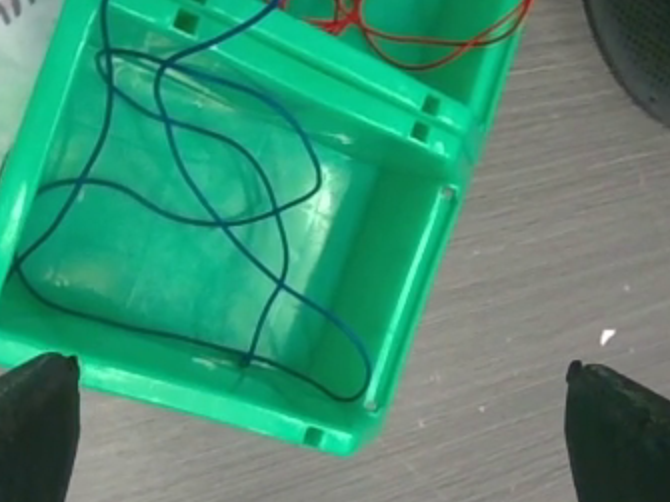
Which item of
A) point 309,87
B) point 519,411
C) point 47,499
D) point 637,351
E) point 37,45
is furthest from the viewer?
point 637,351

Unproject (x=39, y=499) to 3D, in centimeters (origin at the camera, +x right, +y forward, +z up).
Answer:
(-4.4, 12.8, -3.7)

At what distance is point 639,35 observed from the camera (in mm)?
395

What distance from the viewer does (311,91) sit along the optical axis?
0.283 metres

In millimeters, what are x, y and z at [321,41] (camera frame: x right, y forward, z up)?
(-5, 281, 68)

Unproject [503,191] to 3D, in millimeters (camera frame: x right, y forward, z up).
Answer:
(81, 416, 29)

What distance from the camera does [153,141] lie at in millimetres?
339

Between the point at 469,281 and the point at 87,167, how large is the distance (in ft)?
0.634

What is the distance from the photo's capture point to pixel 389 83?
294 mm

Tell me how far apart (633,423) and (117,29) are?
207 mm

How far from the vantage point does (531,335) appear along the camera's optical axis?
0.434 metres

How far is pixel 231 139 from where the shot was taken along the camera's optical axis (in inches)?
13.84

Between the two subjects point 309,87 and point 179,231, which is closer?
point 309,87

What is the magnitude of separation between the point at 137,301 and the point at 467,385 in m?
0.169

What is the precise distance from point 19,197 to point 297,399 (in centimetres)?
13.0

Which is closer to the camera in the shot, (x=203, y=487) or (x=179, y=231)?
(x=179, y=231)

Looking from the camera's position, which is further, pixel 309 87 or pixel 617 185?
pixel 617 185

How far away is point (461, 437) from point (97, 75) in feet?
0.787

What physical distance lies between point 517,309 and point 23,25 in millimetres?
258

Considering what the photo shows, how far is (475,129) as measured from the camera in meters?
0.329

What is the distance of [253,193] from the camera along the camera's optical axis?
35.9 centimetres

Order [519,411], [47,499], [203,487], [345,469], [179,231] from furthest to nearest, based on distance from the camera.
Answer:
[519,411]
[345,469]
[203,487]
[179,231]
[47,499]

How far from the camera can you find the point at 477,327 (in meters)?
0.419
